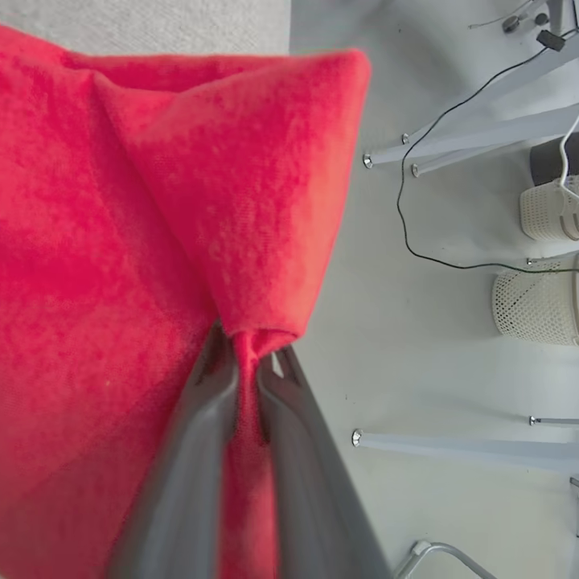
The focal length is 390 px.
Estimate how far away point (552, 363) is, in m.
1.63
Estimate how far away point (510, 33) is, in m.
1.70
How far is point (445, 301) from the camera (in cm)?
120.1
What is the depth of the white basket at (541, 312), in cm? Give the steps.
True span ≈ 23.1 cm
Edge pixels: (541, 343), (542, 274)
Span in the image = √((542 - 541)² + (343 - 274)²) = 69 px
Distance from the camera = focal length × true span / span in the image = 390 × 23.1 / 69 = 130.6 cm
